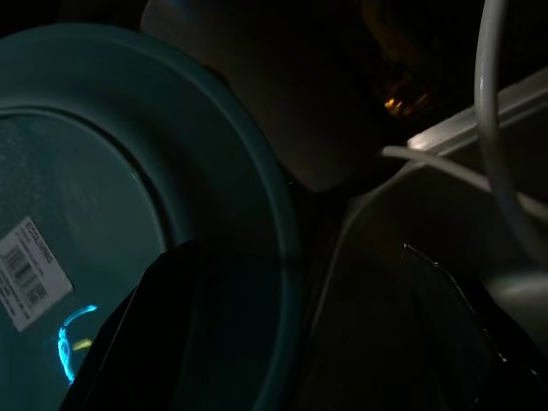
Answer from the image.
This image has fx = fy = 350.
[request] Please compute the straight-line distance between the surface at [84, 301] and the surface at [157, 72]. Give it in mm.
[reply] 89 mm
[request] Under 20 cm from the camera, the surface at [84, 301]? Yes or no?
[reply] yes
